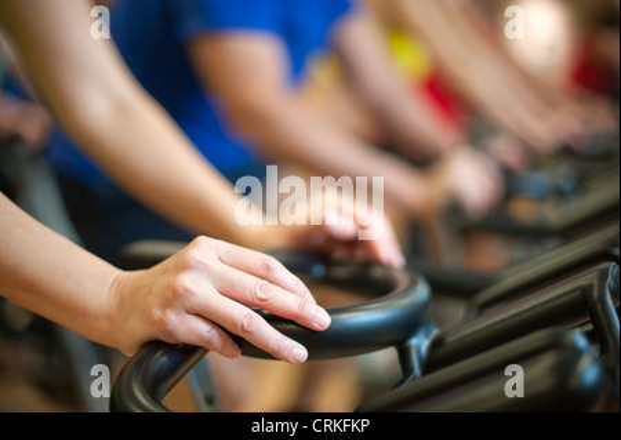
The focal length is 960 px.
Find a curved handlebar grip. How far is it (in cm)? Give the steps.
Location: (337, 341)
Opposite edges: (113, 388), (428, 288)
Size in the image = √((428 − 113)² + (388 − 288)²) = 330 px
Physical size ≈ 25.0 cm
Distance = focal length × physical size / size in the image = 960 × 25.0 / 330 = 72.7 cm
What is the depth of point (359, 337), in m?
0.725
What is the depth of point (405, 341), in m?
0.759
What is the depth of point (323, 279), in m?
0.910
